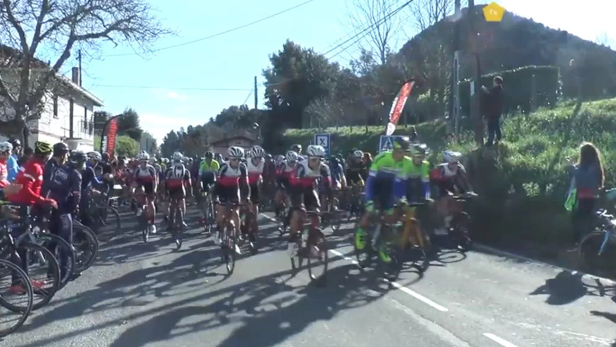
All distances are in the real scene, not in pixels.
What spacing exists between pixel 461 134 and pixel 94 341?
60.8 feet

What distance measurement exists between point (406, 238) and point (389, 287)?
2.11m

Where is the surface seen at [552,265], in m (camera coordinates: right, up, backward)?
(3.93, -1.48, -13.33)

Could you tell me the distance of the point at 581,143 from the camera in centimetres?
1939

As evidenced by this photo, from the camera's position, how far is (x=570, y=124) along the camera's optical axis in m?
22.2

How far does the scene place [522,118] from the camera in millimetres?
24819

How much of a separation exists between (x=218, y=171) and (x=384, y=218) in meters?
3.94

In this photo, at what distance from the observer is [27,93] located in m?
26.6

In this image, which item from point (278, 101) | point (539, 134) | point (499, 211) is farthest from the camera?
point (278, 101)

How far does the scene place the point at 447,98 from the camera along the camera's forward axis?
107 ft

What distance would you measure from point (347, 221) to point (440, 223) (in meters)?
5.00

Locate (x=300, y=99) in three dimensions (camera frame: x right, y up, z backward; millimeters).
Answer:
(-517, 5222, -58338)

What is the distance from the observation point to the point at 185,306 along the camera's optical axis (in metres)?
9.95

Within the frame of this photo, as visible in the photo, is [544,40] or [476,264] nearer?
[476,264]

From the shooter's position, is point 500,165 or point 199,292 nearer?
point 199,292

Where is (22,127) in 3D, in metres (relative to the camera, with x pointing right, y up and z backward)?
(-9.16, 1.48, -26.48)

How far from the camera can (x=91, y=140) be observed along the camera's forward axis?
2280 inches

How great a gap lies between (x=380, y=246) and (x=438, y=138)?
16178 millimetres

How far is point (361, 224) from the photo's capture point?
1290 centimetres

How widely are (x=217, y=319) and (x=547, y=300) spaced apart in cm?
414

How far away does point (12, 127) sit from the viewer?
26.6 m

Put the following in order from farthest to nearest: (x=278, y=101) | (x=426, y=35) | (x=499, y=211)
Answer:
(x=278, y=101)
(x=426, y=35)
(x=499, y=211)
